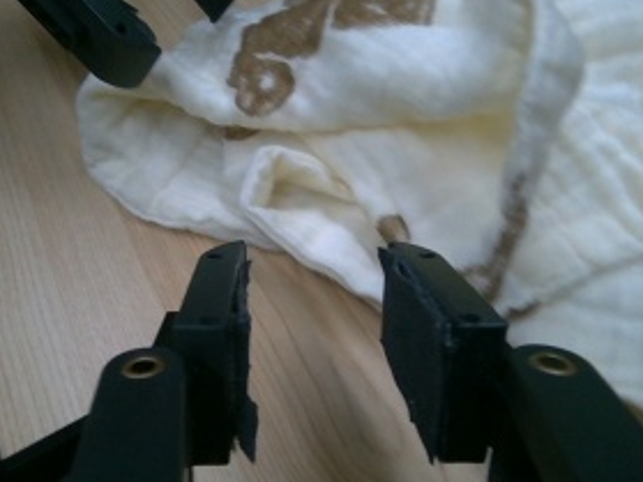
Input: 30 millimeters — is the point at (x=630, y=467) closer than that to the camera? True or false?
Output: false
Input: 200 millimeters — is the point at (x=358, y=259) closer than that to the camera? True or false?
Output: true
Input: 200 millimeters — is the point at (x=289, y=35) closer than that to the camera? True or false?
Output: true
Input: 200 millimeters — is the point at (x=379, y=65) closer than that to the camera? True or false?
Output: true
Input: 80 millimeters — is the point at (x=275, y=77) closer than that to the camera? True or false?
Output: false
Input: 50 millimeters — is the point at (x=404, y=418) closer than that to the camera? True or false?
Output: false
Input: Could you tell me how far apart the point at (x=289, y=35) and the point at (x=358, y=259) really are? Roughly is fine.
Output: about 67 millimeters
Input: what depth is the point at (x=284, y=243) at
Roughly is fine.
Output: about 135 millimeters
